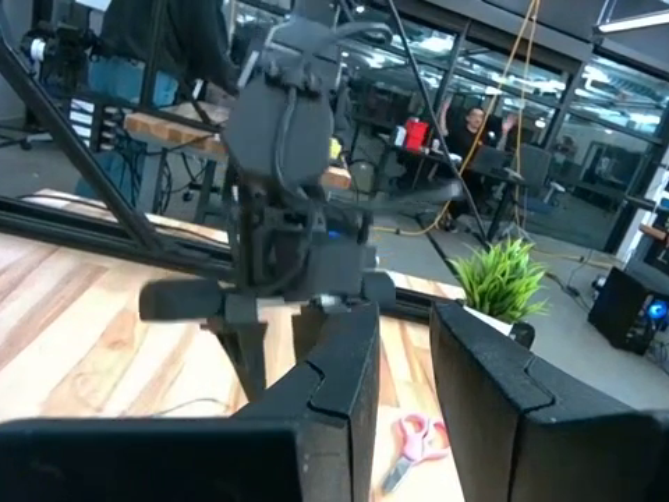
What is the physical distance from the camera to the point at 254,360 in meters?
0.315

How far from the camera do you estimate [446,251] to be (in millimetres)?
3975

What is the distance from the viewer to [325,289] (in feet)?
0.956

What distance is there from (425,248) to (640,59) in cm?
310.1

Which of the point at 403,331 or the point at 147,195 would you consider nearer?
the point at 403,331

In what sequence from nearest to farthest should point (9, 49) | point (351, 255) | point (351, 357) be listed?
point (351, 357) < point (351, 255) < point (9, 49)

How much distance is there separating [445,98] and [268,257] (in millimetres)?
4505

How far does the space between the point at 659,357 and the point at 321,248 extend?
12.148ft

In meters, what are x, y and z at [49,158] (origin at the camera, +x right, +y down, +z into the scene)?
(-1.888, -0.618, 3.164)

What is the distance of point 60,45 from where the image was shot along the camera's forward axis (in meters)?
1.530

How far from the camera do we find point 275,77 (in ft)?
0.882

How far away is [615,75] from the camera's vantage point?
4.399 meters

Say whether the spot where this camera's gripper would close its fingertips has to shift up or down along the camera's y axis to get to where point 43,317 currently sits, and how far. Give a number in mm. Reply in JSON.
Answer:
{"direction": "down", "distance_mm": 47}

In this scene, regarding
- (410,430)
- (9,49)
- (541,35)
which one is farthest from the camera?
(541,35)

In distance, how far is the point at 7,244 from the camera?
0.576 meters

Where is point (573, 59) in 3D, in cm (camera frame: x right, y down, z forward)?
(238.7, -191.6, 427.0)

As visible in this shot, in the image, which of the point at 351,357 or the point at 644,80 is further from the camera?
the point at 644,80

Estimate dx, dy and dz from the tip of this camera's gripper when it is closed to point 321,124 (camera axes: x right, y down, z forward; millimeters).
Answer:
(-28, -94, 166)

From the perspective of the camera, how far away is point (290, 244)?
0.289 meters

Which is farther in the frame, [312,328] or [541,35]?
[541,35]

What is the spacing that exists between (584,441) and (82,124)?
1922mm

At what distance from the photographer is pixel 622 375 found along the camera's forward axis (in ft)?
8.649

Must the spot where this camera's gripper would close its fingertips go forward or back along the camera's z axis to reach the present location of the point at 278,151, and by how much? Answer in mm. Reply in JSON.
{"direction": "forward", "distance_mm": 152}

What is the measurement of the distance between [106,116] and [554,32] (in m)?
4.214

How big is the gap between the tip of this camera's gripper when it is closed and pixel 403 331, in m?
0.539

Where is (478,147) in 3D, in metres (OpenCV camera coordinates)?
(1.468, -1.054, 4.460)

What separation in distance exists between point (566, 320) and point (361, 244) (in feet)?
11.574
